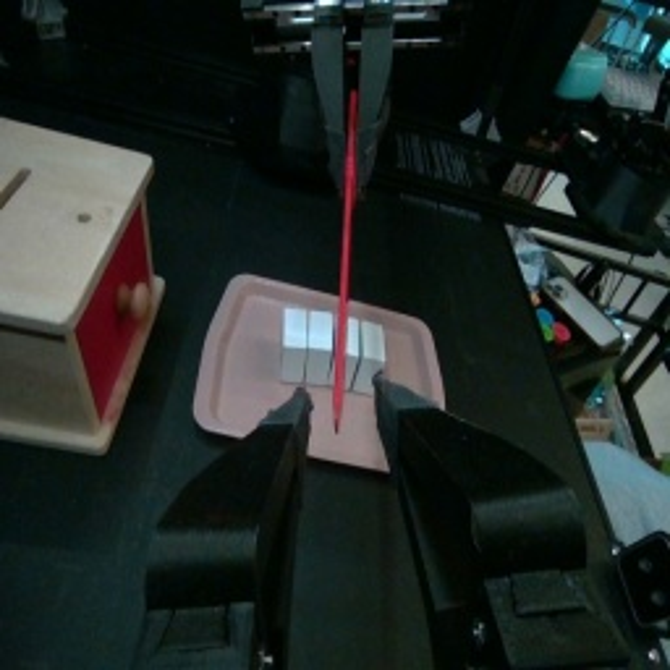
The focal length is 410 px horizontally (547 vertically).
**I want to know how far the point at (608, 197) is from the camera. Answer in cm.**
It's roughly 67.2 centimeters from the lens.

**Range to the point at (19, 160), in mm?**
That's 298 millimeters.

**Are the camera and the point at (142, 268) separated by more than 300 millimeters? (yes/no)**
yes

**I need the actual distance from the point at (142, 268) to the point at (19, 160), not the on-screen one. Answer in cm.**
That's roughly 10.1 centimeters.

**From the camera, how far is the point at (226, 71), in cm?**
71.1 centimeters or so.

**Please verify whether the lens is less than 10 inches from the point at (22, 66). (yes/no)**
no

